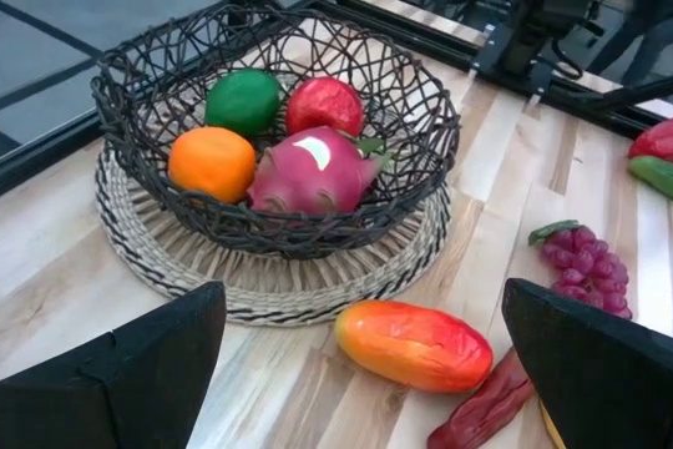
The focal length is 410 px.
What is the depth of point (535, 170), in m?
0.53
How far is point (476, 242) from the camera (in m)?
0.43
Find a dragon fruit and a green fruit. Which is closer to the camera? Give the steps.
Dragon fruit: pixel (314, 175), depth ≈ 31.2 cm
Green fruit: pixel (242, 105), depth ≈ 41.9 cm
Depths: 31.2 < 41.9
Closer: dragon fruit
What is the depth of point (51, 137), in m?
0.40
